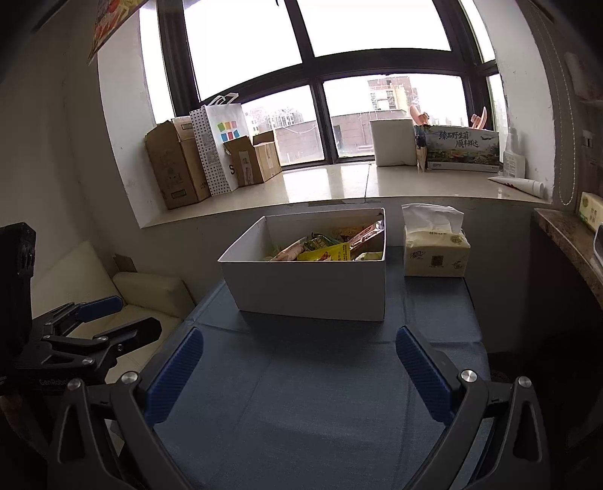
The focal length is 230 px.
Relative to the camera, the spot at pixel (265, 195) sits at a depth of 71.2 cm.
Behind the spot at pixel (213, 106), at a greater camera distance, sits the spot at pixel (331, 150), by 20.7 cm.
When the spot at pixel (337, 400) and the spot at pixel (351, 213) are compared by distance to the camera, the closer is the spot at pixel (337, 400).
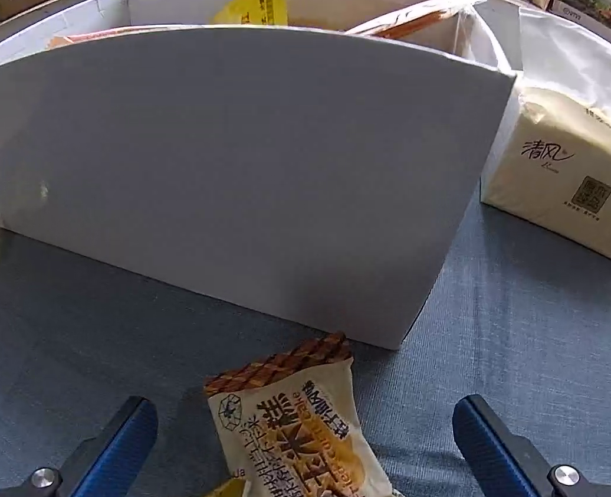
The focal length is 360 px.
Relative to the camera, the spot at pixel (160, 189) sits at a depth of 11.8 cm.
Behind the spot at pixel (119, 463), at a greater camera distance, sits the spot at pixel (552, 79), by 10.3 cm.
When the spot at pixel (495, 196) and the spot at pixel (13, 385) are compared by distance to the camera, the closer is the spot at pixel (13, 385).
